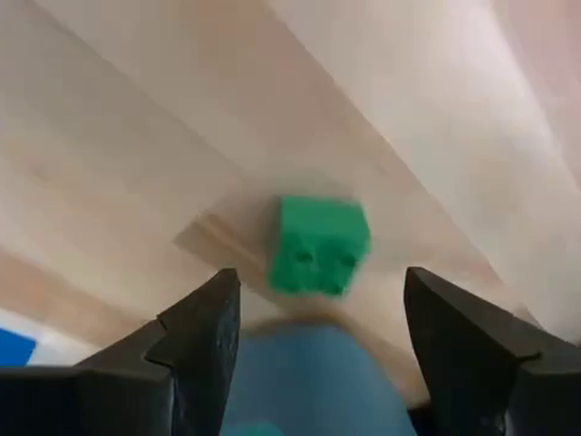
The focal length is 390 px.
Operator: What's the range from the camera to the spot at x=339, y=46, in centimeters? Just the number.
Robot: 11.2
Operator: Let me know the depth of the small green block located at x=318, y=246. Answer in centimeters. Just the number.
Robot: 13.1
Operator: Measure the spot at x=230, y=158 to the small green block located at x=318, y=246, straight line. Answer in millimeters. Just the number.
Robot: 42
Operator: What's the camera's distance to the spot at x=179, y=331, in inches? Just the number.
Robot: 2.7
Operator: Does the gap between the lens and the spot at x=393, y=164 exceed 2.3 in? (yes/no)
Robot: yes
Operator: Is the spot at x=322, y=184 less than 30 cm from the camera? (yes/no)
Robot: yes
